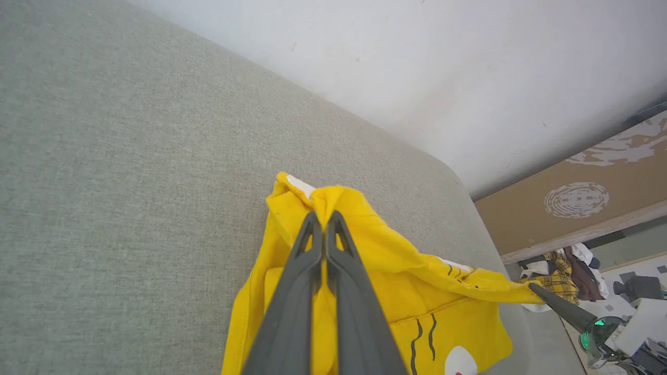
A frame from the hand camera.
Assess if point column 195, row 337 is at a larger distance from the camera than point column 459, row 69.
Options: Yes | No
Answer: No
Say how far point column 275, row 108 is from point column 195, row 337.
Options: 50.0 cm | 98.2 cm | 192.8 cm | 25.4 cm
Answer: 25.4 cm
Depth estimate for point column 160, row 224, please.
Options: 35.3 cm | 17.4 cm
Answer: 17.4 cm
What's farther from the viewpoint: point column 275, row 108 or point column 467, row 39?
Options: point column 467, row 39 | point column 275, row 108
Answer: point column 467, row 39
